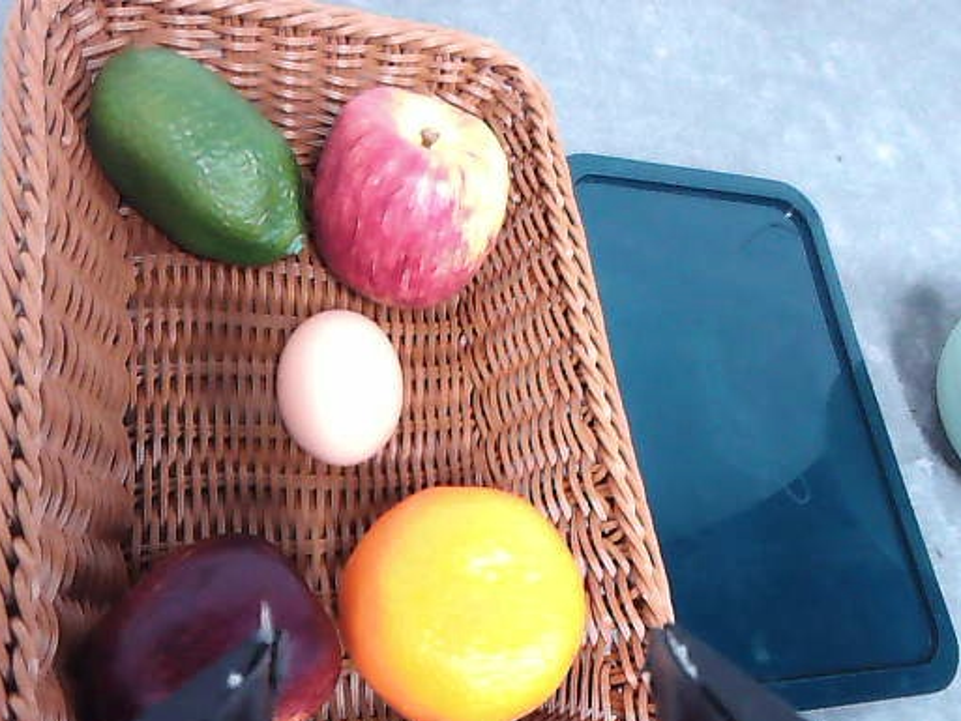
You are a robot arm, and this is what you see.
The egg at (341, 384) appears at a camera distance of 11.1 inches.
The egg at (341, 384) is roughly 1.7 inches across.
